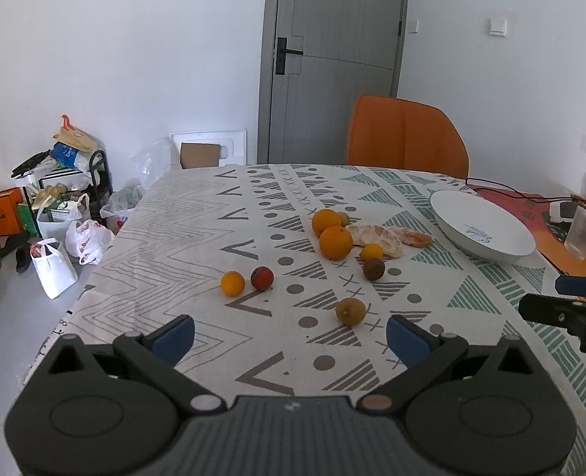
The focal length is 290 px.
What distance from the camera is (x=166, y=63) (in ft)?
4.450

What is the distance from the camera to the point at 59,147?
4.149 ft

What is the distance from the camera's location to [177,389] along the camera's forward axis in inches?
2.40

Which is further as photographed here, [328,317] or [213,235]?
[213,235]

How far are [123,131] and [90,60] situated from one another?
547 millimetres

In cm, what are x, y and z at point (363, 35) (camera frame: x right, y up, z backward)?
(43.1, 125.6, -145.3)

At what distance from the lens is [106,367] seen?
7.7 centimetres

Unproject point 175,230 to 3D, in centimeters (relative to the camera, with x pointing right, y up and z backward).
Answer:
(-16.0, 1.1, -37.6)

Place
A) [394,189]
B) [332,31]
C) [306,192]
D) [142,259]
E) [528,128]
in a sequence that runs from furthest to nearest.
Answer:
[332,31] → [528,128] → [394,189] → [306,192] → [142,259]

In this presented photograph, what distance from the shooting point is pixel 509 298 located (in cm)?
30.4

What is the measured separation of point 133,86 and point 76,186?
2.267 feet

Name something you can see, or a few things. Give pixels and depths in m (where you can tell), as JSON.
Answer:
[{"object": "orange chair", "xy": [406, 137], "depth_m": 0.901}, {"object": "small orange fruit", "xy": [232, 284], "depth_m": 0.280}, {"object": "empty white bowl", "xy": [483, 231], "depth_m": 0.438}, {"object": "clear cup", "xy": [583, 237]}, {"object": "dark brown fruit", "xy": [373, 268], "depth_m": 0.316}, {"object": "yellow-brown fruit", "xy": [350, 311], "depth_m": 0.259}]

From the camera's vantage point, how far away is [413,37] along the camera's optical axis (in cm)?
137.1

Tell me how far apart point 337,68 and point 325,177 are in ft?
4.461

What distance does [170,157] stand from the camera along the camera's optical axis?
1.506 m

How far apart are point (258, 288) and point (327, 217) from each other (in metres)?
0.137

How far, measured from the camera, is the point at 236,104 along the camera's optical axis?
62.41 inches

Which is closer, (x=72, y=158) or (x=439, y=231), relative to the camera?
(x=439, y=231)
